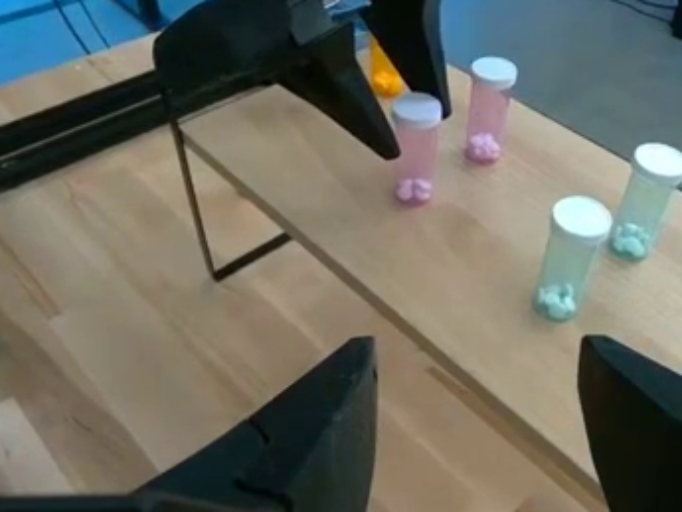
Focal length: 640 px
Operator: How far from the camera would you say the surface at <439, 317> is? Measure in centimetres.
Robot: Depth: 31.5 cm.
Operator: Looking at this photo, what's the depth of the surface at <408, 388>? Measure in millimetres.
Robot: Its depth is about 461 mm.
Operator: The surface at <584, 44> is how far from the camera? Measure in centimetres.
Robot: Roughly 248.9 cm.
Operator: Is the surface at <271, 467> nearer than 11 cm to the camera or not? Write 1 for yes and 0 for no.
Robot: 1
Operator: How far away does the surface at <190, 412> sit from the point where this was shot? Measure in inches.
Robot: It's about 18.0 in away.
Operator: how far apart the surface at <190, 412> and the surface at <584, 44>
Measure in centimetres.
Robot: Somewhere around 250.1 cm.
